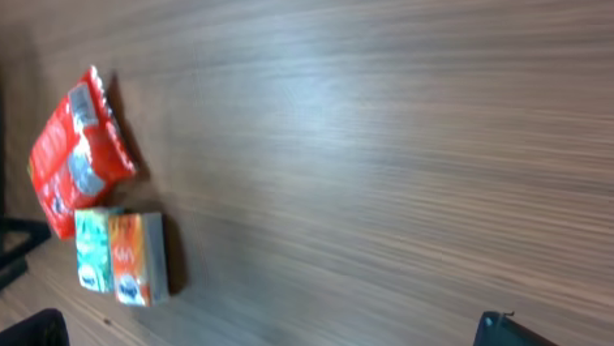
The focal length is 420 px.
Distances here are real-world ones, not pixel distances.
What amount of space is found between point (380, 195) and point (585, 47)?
0.370 feet

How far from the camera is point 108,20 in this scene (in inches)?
14.96

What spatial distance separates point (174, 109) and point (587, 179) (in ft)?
0.90

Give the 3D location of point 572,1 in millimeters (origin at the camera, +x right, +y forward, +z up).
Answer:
(111, 187, 72)

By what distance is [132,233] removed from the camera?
0.33 meters

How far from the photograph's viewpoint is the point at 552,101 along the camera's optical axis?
192 mm

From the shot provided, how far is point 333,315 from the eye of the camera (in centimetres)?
26.0

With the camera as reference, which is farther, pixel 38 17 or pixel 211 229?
pixel 38 17

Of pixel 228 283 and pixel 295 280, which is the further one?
pixel 228 283

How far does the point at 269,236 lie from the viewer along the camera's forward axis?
11.25 inches

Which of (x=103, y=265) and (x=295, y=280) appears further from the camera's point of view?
(x=103, y=265)

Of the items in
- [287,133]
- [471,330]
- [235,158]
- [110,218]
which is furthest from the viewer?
[110,218]

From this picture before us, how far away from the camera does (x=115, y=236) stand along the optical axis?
0.34 meters

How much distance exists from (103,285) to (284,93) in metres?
0.23

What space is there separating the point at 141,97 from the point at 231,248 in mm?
159

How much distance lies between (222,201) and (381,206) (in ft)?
0.41

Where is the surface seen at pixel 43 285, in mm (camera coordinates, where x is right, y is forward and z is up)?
(-325, 491, -138)

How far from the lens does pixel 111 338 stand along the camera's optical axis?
1.335 ft

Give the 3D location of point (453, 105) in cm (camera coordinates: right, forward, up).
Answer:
(7.1, 21.5, 3.3)

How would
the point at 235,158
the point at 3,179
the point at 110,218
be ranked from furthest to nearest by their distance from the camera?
1. the point at 3,179
2. the point at 110,218
3. the point at 235,158

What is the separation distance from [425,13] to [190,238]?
23.0cm

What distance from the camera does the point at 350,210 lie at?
250 millimetres

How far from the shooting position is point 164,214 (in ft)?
1.14
